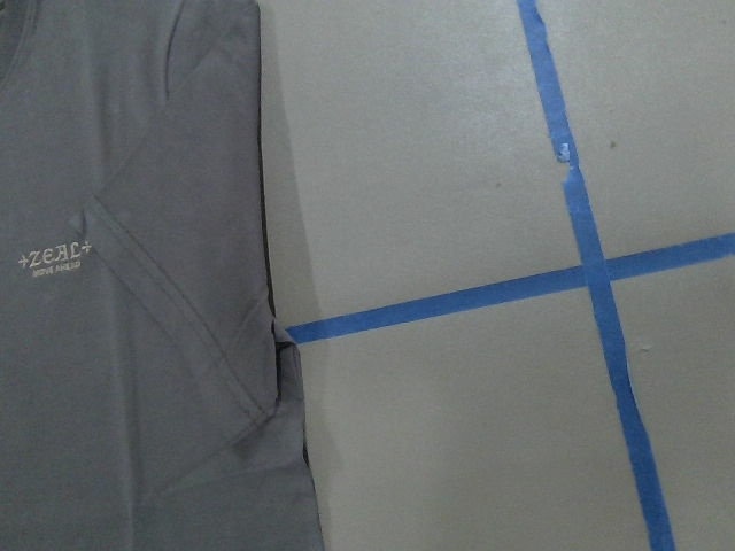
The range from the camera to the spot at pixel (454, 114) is 27.3 centimeters.
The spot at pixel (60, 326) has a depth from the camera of 31.2 centimeters.
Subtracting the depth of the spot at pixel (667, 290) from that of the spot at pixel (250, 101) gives 6.0 centimeters.
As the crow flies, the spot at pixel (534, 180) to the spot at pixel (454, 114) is 5.4 centimeters.
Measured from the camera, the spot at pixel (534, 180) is 26.0 centimeters away.
